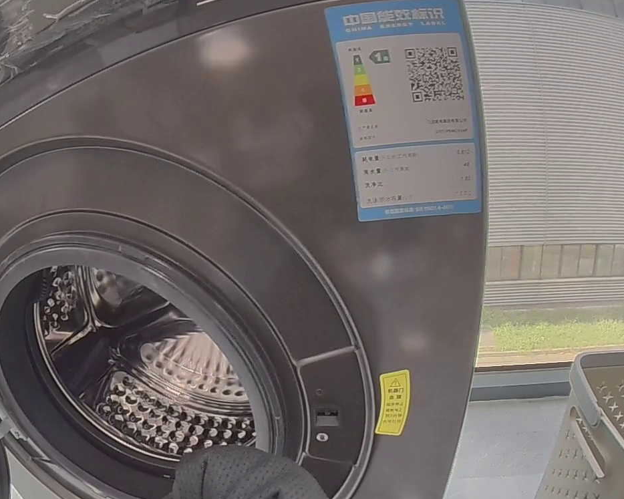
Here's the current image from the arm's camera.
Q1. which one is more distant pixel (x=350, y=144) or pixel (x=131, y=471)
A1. Pixel (x=131, y=471)

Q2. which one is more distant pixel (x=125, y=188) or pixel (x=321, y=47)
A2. Pixel (x=125, y=188)

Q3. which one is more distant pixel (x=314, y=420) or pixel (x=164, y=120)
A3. Pixel (x=314, y=420)

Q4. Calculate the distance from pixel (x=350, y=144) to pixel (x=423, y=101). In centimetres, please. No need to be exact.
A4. 4cm

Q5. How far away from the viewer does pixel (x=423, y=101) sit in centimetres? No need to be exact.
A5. 18cm

